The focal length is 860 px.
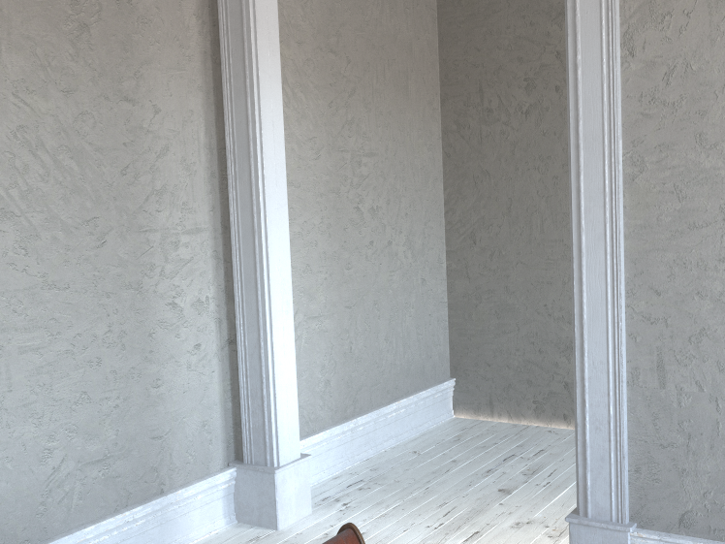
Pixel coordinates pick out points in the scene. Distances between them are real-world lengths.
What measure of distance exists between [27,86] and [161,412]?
5.07 ft

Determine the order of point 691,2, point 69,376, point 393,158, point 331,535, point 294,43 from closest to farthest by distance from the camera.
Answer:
point 691,2
point 69,376
point 331,535
point 294,43
point 393,158

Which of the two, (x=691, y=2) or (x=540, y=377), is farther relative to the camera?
(x=540, y=377)

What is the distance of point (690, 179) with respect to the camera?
3072 mm

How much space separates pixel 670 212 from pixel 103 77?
2.40 m

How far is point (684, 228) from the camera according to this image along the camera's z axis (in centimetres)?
310

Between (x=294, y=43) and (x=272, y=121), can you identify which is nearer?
(x=272, y=121)

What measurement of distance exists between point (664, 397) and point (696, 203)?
73cm

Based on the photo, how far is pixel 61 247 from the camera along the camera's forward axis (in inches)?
139

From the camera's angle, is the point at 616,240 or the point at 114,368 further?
the point at 114,368

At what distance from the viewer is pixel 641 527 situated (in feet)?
10.7

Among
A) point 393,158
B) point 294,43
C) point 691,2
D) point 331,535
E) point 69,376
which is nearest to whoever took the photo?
point 691,2

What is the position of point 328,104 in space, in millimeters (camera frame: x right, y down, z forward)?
(-202, -989, 5081)

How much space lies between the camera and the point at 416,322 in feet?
19.5

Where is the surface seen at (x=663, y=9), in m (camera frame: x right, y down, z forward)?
(1.08, -0.95, 3.08)

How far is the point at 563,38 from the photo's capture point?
5679mm

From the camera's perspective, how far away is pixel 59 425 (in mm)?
3532

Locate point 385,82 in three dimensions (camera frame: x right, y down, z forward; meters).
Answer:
(0.15, -1.23, 5.61)

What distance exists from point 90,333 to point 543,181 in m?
3.35

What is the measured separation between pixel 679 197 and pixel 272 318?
201 cm

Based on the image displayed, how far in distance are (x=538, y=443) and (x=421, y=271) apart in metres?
1.42

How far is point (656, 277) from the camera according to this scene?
10.4 ft

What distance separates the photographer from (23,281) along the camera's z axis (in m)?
3.39
